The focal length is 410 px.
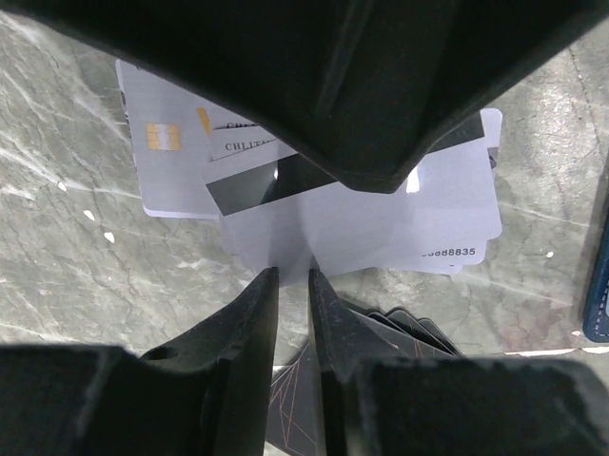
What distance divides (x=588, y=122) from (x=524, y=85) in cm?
2.2

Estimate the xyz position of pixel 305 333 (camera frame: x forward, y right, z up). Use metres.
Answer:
(0.164, 0.001, -0.043)

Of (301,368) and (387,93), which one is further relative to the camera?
(301,368)

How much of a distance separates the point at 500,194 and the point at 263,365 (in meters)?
0.09

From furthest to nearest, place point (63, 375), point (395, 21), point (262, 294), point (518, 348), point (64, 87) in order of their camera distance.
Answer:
point (518, 348) > point (64, 87) > point (262, 294) > point (395, 21) > point (63, 375)

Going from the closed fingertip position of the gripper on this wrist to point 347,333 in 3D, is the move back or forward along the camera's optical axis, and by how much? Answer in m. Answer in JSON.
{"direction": "back", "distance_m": 0.061}

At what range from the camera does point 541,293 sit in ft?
0.47

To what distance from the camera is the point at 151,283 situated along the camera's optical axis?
0.537 feet

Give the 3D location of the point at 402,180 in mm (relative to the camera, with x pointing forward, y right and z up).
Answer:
(97, 23, 11)

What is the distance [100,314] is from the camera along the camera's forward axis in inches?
6.88

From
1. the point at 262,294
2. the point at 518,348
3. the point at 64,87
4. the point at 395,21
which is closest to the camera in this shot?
the point at 395,21

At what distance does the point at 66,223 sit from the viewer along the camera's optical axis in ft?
0.51

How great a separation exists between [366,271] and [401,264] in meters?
0.01

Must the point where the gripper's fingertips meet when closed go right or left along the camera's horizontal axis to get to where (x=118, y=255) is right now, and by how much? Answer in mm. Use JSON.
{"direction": "left", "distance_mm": 68}

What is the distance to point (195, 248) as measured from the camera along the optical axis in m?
0.15

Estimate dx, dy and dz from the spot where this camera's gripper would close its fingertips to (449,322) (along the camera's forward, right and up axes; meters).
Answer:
(0.004, 0.059, -0.017)

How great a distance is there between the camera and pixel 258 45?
0.207ft

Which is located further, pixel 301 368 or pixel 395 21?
pixel 301 368

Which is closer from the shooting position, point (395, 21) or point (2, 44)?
point (395, 21)

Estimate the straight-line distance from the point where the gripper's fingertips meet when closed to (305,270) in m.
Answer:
0.006

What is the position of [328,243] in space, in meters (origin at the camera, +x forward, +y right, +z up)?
(0.145, 0.009, -0.006)

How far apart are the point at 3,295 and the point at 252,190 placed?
12.7cm

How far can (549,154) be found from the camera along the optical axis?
0.402ft

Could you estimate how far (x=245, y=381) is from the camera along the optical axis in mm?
78

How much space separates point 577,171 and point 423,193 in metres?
0.05

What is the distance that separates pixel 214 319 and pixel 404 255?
74 mm

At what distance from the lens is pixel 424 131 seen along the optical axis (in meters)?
0.08
